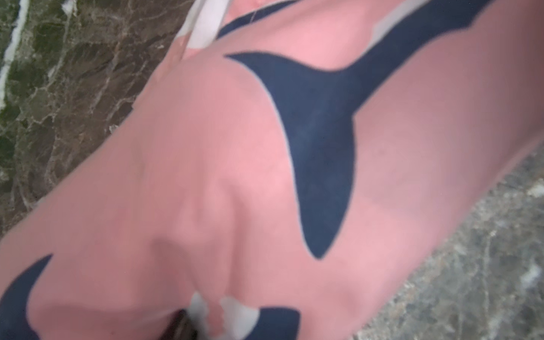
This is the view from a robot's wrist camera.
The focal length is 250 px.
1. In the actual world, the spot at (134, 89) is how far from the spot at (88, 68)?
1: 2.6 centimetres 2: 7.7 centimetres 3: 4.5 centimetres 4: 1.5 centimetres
1
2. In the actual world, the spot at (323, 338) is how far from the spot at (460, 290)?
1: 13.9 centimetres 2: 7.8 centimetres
2
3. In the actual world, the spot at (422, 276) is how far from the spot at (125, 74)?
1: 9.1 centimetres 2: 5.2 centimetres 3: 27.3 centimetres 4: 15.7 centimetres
4
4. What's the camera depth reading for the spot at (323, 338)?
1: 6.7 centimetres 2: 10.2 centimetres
1
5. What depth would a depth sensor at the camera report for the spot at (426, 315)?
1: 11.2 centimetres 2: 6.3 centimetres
1
